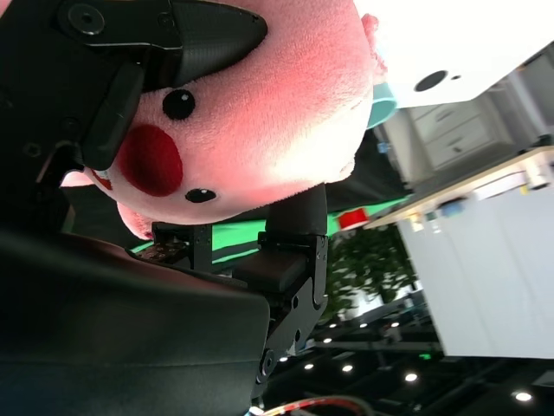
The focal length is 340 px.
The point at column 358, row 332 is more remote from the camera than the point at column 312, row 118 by 11.1 ft.
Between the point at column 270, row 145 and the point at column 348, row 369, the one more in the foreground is the point at column 270, row 145.
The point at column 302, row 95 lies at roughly 0.3 ft from the camera.
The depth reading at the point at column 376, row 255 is 14.5 ft.
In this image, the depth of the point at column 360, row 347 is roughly 10.9 ft.
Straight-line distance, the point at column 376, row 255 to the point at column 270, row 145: 15.0 ft.
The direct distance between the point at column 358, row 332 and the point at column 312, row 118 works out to 12.1 ft.
